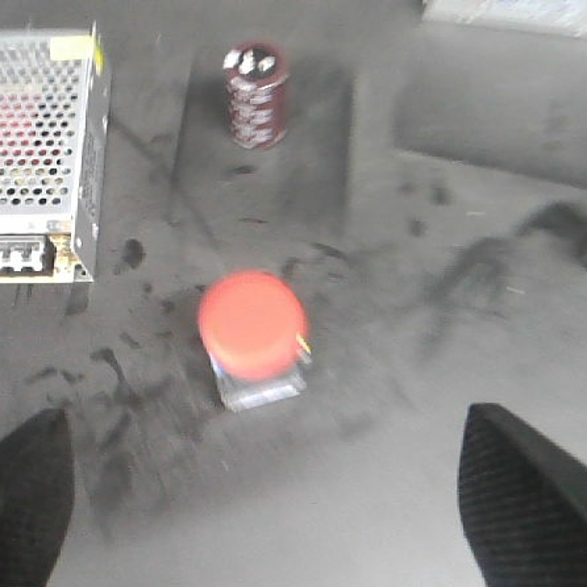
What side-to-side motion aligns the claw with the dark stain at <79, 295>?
9.2 cm to the left
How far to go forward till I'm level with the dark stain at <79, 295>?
Around 20.3 cm
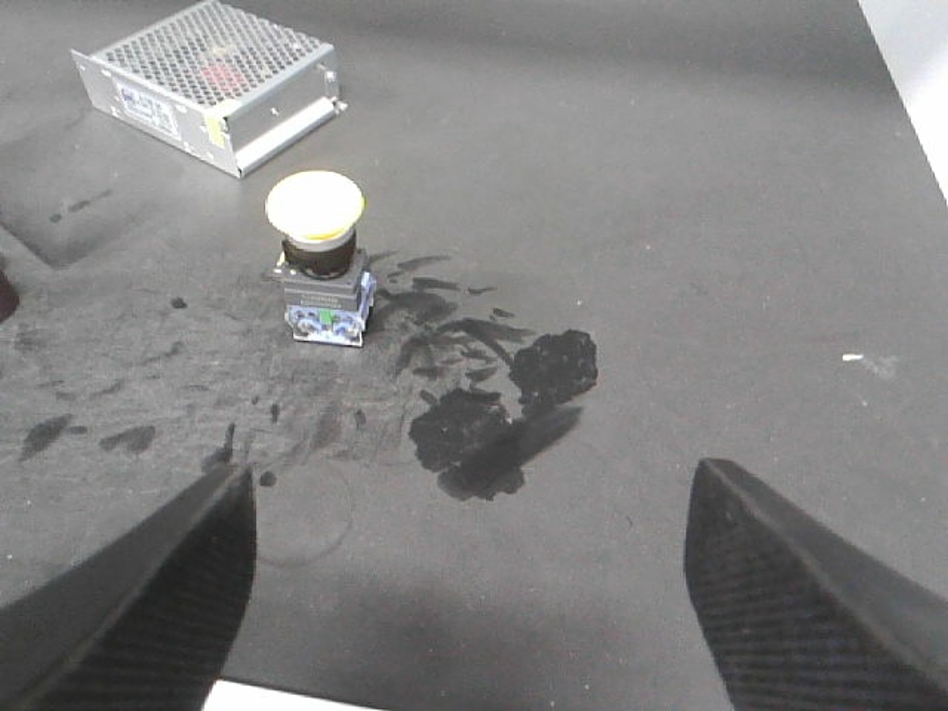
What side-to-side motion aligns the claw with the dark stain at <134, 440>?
13.9 cm to the left
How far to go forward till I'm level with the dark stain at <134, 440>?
Around 16.9 cm
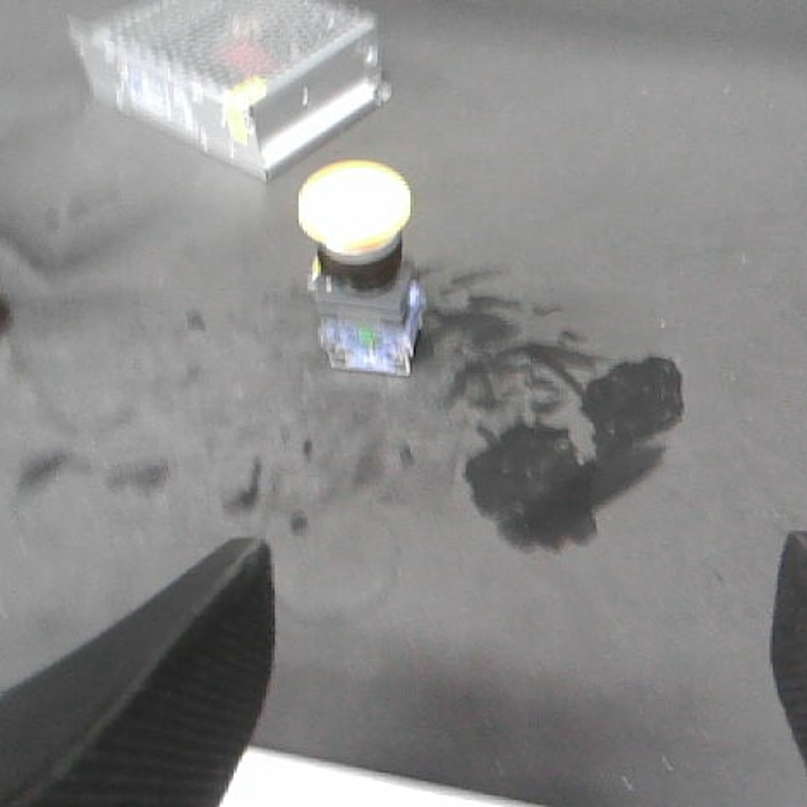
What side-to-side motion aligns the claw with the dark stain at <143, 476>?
13.6 cm to the left
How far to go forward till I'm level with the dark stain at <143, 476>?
Around 17.5 cm
